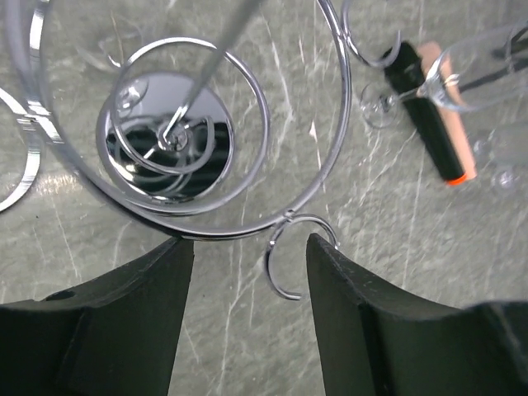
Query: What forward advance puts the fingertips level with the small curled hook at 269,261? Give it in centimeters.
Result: Around 12.3 centimeters.
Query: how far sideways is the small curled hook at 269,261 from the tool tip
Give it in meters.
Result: Right by 0.013 meters.
